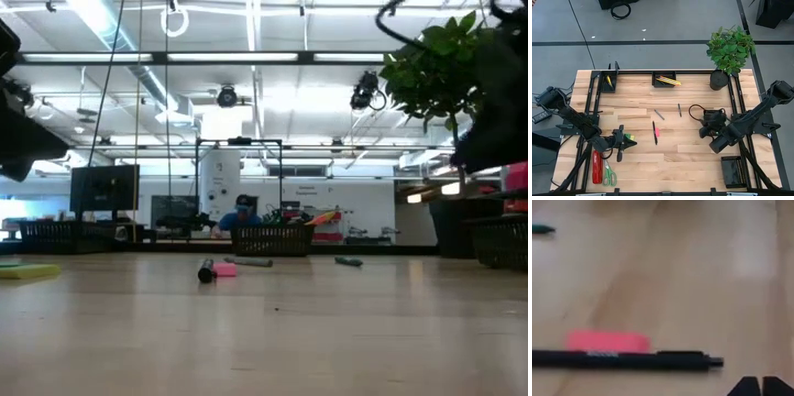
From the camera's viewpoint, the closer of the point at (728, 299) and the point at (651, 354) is the point at (651, 354).
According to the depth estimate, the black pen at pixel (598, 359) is 23.8 cm from the camera.
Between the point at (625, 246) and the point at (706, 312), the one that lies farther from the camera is the point at (625, 246).
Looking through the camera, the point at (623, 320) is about 28.0 cm away.
